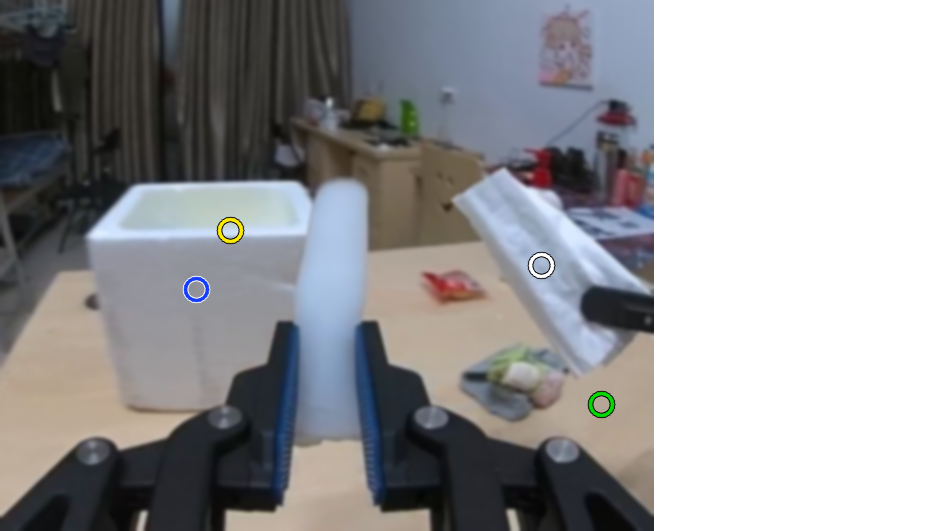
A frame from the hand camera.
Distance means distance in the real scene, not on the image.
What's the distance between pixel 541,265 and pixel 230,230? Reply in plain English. Pixel 541,265 and pixel 230,230 are 20.2cm apart.
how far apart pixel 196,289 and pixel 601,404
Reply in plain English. The 3D distance between pixel 196,289 and pixel 601,404 comes to 38.1cm.
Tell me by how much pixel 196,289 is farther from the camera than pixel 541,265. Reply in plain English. Pixel 196,289 is farther from the camera than pixel 541,265 by 9.4cm.
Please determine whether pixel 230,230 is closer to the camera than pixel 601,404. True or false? True.
